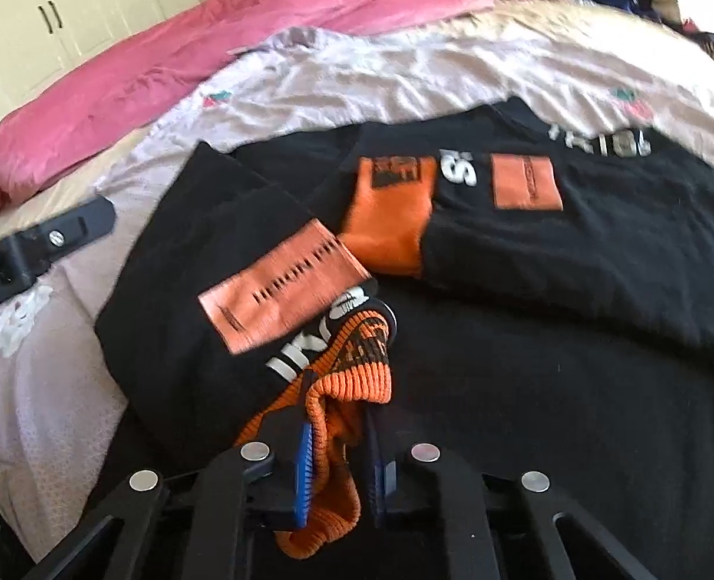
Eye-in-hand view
Query: Which one is more in the foreground, point (602, 461) or the black sweater at (607, 271)?
Result: point (602, 461)
Query: Is point (66, 145) nearer the camera than point (252, 388) is? True or false?
Result: false
Query: At what distance from the camera does point (298, 424) appear (cm)? Leave out the unit.
Result: 9
Query: What is the distance between the camera and point (291, 163) (cm)? Leave out the unit.
Result: 24
Query: Please estimate how far point (298, 424) lies from the black sweater at (607, 271). In cm, please. Leave out the unit.
Result: 14
